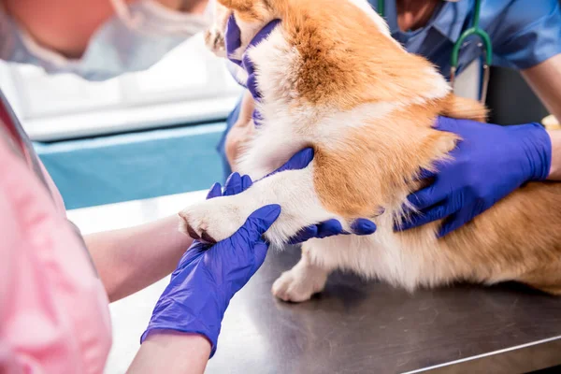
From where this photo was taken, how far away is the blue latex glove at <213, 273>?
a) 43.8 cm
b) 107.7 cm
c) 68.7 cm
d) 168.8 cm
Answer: c)
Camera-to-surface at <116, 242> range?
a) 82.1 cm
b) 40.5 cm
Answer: a)
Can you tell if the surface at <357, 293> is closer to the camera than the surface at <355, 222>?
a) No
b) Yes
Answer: a)
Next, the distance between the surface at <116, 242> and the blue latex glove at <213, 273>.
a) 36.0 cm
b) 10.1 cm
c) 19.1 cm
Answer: c)
